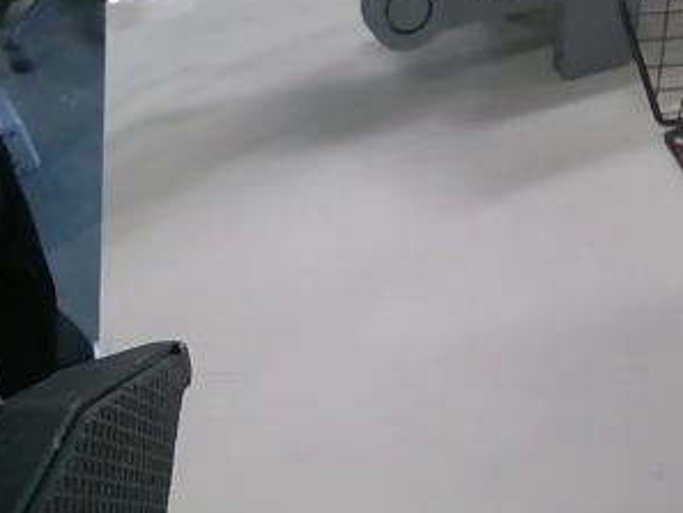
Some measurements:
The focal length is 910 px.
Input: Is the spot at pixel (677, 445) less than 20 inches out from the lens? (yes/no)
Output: Yes.
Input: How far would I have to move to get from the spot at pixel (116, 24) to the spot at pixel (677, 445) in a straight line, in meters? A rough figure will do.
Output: Straight line: 0.47 meters.
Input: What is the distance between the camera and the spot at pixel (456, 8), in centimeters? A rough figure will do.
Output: Approximately 43 centimeters.
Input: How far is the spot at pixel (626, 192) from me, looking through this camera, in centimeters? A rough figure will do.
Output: It's roughly 39 centimeters from the lens.
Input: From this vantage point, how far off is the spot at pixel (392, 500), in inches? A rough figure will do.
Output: Depth: 11 inches.
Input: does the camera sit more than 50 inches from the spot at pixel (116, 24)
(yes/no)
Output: No.
